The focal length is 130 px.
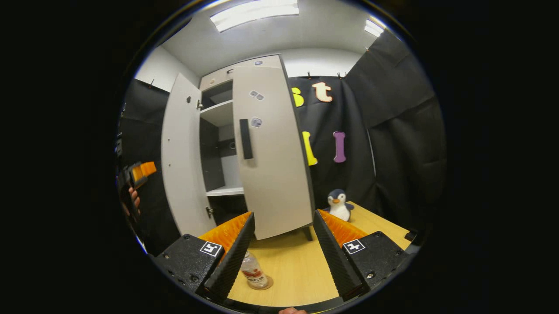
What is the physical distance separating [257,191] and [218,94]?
2.358 feet

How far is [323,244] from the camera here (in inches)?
3.87

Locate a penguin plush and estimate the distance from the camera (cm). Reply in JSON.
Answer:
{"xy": [338, 204], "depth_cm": 59.1}

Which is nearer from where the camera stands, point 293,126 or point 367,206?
point 293,126

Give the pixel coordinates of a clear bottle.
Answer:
(252, 267)

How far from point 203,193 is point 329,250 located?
66.3cm

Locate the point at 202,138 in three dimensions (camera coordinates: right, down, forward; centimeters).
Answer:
(-42.9, -18.3, 62.5)

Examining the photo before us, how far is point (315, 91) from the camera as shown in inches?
40.02

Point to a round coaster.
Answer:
[266, 284]

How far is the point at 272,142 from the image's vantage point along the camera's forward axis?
0.443 metres

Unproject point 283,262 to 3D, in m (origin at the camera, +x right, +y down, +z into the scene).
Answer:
(0.015, 0.443, 0.397)

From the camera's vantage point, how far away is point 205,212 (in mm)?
561

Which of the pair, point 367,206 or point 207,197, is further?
point 367,206

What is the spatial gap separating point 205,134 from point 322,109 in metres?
0.956

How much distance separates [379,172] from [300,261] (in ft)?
3.583

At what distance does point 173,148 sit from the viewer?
384 mm

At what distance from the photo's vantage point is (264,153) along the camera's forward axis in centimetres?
43.4

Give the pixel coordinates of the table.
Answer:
[301, 266]

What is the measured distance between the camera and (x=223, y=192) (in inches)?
23.88

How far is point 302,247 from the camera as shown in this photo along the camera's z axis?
1.623 ft

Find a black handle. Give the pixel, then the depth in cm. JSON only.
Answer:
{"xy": [246, 138], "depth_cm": 41.1}

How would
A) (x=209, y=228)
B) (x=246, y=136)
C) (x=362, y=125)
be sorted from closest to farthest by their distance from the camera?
1. (x=246, y=136)
2. (x=209, y=228)
3. (x=362, y=125)
